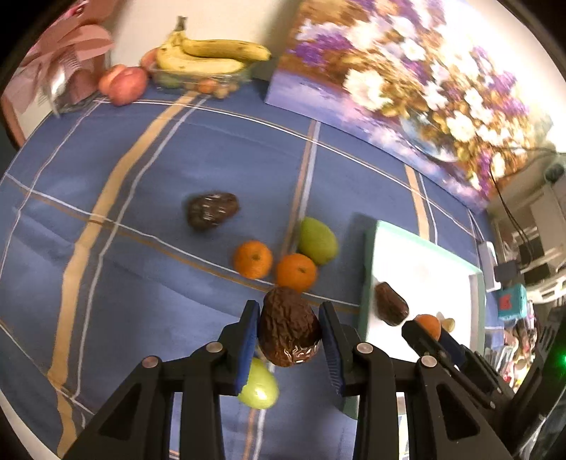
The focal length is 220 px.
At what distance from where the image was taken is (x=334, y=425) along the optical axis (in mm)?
174

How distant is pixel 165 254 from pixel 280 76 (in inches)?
12.39

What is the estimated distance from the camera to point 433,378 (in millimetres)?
51

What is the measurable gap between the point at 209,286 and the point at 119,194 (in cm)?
15.7

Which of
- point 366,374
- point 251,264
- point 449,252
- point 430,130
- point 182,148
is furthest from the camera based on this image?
point 430,130

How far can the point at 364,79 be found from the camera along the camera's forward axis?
252mm

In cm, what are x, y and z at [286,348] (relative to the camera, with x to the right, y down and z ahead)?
(0.0, 4.8, 9.6)

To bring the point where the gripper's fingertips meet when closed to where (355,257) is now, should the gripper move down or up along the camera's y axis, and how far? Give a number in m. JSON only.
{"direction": "up", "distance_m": 0.024}

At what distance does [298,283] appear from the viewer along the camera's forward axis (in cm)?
19.5

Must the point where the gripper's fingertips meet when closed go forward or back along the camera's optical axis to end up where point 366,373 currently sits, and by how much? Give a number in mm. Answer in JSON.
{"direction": "back", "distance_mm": 68}

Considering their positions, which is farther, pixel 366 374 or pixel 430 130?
pixel 430 130

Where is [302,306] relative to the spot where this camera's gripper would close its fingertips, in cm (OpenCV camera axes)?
(0.9, -0.4, -2.1)

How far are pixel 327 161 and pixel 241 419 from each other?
1.099ft

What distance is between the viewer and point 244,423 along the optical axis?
0.507 feet

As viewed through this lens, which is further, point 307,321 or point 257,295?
point 257,295

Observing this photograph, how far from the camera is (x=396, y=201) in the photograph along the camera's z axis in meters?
0.30

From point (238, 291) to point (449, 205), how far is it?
0.46m

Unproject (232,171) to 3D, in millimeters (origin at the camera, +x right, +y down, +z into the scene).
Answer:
(-64, -92, 243)

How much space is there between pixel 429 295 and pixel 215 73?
47.3cm

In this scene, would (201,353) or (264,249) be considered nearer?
(201,353)

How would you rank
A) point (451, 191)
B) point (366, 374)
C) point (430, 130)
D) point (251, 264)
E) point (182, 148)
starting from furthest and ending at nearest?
point (451, 191)
point (430, 130)
point (182, 148)
point (251, 264)
point (366, 374)

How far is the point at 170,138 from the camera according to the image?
0.23 m

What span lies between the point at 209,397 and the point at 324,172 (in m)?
0.28

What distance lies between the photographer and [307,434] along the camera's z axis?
0.16 metres

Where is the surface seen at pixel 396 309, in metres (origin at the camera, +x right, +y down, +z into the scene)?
(0.121, 0.067, 0.210)

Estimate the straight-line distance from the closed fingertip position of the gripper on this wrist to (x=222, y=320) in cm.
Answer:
8.8

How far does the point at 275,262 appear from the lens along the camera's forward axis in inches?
8.74
